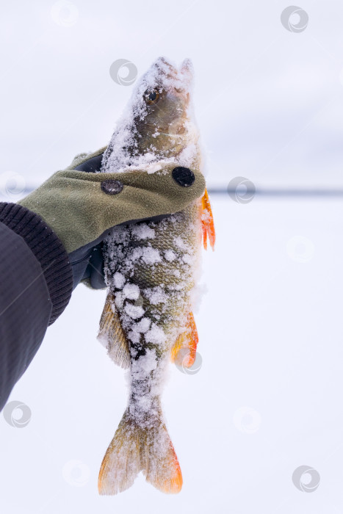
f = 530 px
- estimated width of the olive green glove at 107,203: 9.7 centimetres
